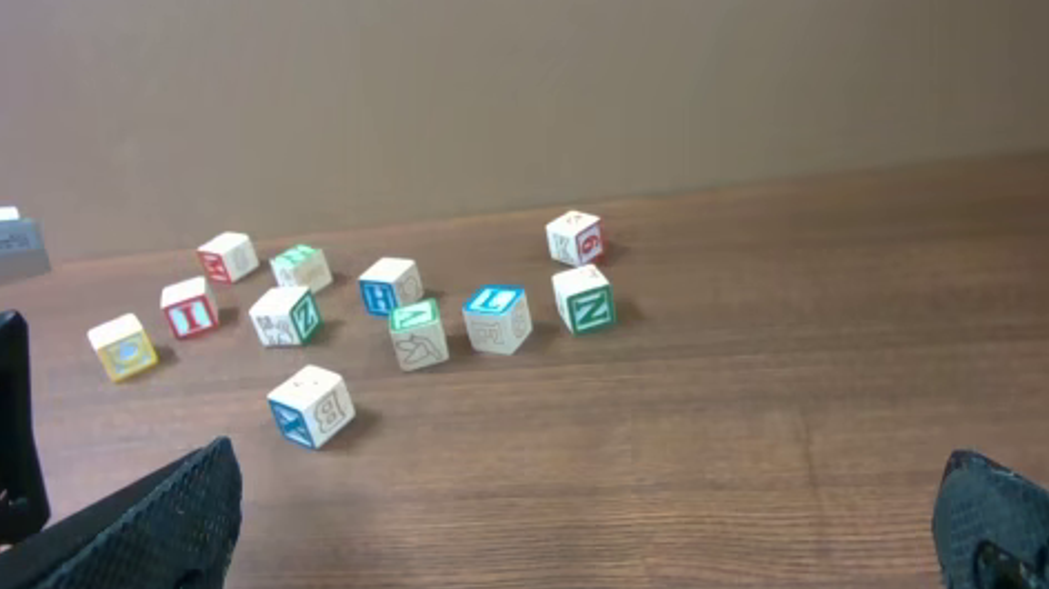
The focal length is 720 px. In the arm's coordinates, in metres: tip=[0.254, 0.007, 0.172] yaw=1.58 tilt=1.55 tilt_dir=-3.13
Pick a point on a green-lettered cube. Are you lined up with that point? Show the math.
Green-lettered cube: pixel (578, 285)
Spot straight below the gripper: below the picture
Gap right in the picture ~ -0.029 m
Gap up in the picture ~ 0.321 m
Picture right, in the arm's axes = (cos(yaw), sin(yaw)) = (cos(1.58), sin(1.58)) = (-0.009, 1.000)
Picture up, in the arm's axes = (-sin(yaw), cos(yaw)) = (-1.000, -0.009)
Move = gap right * picture right + gap up * picture up = -0.029 * (-0.009, 1.000) + 0.321 * (-1.000, -0.009) = (-0.321, -0.032) m
Target = tip + move = (0.254, 0.007) + (-0.321, -0.032) = (-0.067, -0.025) m
Distance to move = sqrt((-0.321)**2 + (-0.032)**2) = 0.323 m
Lined up (within 0.02 m)? 0.323 >= 0.02, so no
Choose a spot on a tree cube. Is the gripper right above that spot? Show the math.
Tree cube: pixel (312, 403)
Spot straight below the gripper: below the picture
Gap right in the picture ~ -0.172 m
Gap up in the picture ~ 0.233 m
Picture right, in the arm's axes = (cos(yaw), sin(yaw)) = (cos(1.58), sin(1.58)) = (-0.009, 1.000)
Picture up, in the arm's axes = (-sin(yaw), cos(yaw)) = (-1.000, -0.009)
Move = gap right * picture right + gap up * picture up = -0.172 * (-0.009, 1.000) + 0.233 * (-1.000, -0.009) = (-0.231, -0.174) m
Target = tip + move = (0.254, 0.007) + (-0.231, -0.174) = (0.023, -0.167) m
Distance to move = sqrt((-0.231)**2 + (-0.174)**2) = 0.289 m
Lined up (within 0.02 m)? 0.289 >= 0.02, so no
